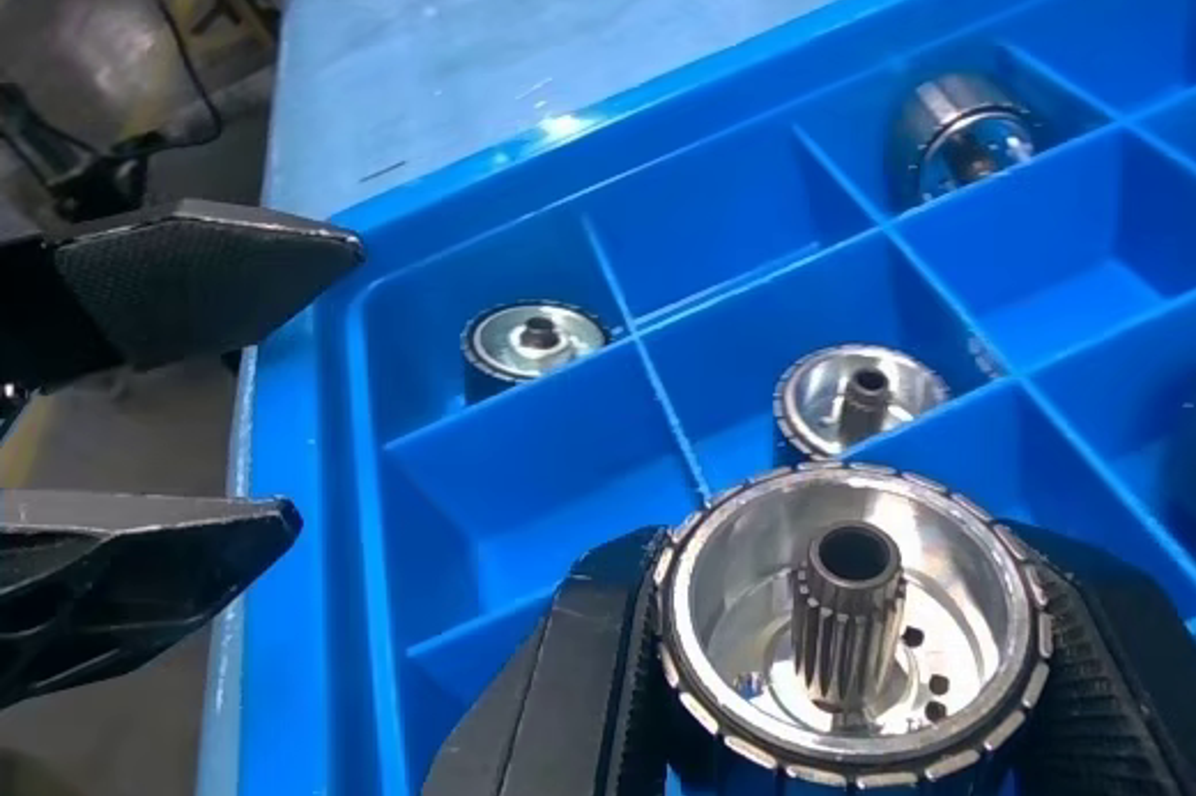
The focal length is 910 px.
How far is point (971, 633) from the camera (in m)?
0.081
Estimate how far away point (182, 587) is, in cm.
11.1
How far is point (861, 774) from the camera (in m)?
0.071
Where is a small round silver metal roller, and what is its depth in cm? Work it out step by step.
Pixel: (856, 629)
Edge pixels: (667, 681), (1044, 663)
Size in pixels = √((1044 - 667)² + (681 - 663)²) = 377 px
Real size ≈ 3.2 cm
Depth = focal length · real size / size in pixels = 910 · 3.2 / 377 = 7.7 cm
